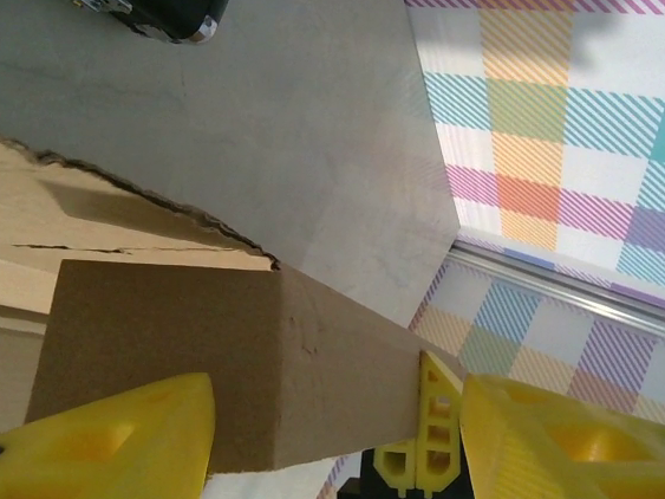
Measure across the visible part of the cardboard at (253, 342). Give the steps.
Physical size: about 4.2 cm
Edges: (224, 472), (270, 271)
Apparent size = sqrt((270 - 224)^2 + (472 - 271)^2) = 206 px
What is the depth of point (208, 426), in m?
0.089
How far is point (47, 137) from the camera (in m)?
0.249
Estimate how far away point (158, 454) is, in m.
0.065
